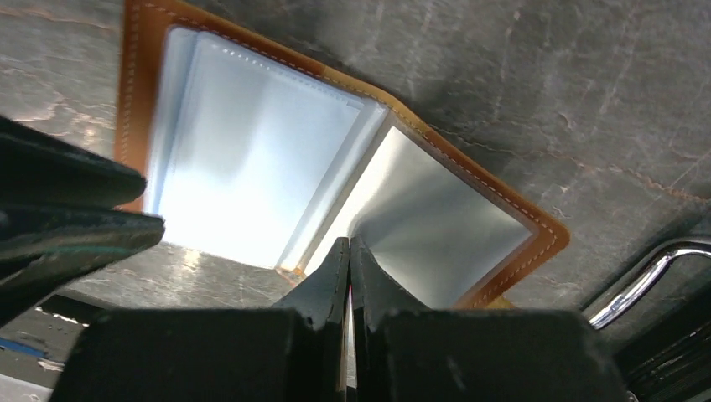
**Which one's further back, pixel (268, 363) or the wallet at (352, 167)?**
the wallet at (352, 167)

**Distance of the card holder at (132, 92) from the lens? Answer in centimetres. A rough figure will do. Say it as you would aloud.**
fourteen centimetres

**Depth-wise, which is further back, the credit cards at (260, 167) or pixel (123, 202)?**
the credit cards at (260, 167)

**Give me the range from the camera to pixel (288, 64). Answer in centimetres. A rough figure will do. Say it as you would aloud.**
thirteen centimetres

**What distance separates the wallet at (352, 167) from the card holder at (132, 92)? Answer in centimetres. A rough figure will do. Say it as you would aloud.**
nine centimetres

**From where the camera sits, does pixel (109, 200) lie nearer than pixel (564, 270)? Yes or no?**
yes

